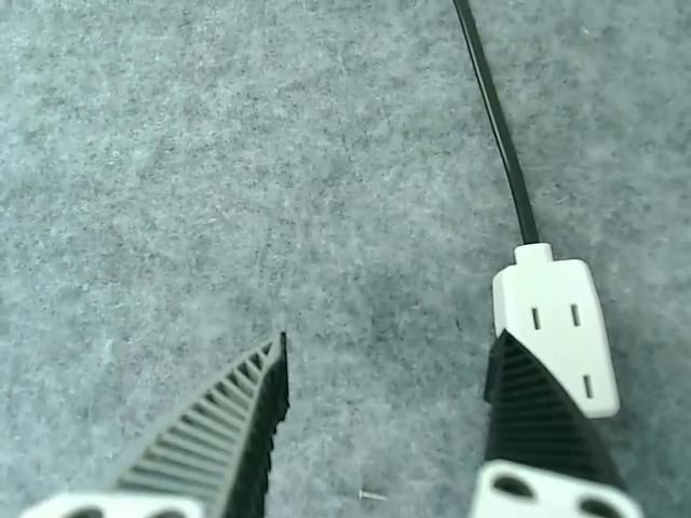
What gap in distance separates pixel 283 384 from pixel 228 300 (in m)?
0.07

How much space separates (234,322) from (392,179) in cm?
8.1

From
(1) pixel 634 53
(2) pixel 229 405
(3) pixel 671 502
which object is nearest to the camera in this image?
(2) pixel 229 405

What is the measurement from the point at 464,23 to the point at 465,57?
14 mm

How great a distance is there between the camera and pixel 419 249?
0.18 metres

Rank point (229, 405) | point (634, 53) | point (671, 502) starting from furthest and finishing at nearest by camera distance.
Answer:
point (634, 53)
point (671, 502)
point (229, 405)

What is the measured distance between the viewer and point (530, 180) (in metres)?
0.18

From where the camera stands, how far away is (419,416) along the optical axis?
0.560 feet

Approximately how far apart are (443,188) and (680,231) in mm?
84

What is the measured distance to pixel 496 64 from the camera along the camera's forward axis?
191 millimetres

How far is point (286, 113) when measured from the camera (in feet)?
0.64

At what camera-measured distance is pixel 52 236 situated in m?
0.20

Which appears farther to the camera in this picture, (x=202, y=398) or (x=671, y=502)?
(x=671, y=502)

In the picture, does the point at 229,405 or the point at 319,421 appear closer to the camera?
the point at 229,405

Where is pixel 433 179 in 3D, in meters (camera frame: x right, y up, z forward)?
(0.034, 0.030, 0.185)

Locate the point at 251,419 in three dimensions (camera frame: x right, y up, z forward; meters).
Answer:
(-0.018, -0.031, 0.094)

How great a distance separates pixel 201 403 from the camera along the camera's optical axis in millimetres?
98

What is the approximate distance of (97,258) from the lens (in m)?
0.19

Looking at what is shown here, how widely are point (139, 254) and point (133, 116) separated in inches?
2.32

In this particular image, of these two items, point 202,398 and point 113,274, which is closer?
point 202,398

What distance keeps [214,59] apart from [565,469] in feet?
0.64

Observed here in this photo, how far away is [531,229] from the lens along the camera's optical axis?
174 mm

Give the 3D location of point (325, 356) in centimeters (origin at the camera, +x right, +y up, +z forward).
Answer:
(-0.6, -3.6, 17.8)
